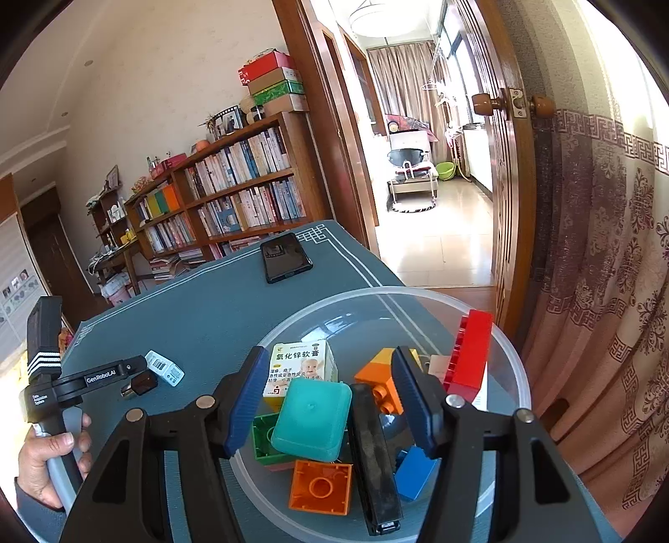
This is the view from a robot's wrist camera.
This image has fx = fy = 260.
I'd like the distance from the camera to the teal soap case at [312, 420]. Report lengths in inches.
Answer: About 5.1 in from the camera.
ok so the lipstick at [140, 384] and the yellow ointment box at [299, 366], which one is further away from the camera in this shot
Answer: That would be the lipstick.
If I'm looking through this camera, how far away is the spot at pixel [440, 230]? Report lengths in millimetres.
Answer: Its depth is about 2232 mm.
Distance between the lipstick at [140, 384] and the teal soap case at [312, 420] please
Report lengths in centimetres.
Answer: Around 25.8 cm, point to point.
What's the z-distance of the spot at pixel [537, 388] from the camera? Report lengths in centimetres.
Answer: The camera is 54.3 cm from the spot at pixel [537, 388].
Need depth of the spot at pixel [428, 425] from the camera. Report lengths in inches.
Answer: The camera is 2.6 in from the spot at pixel [428, 425].
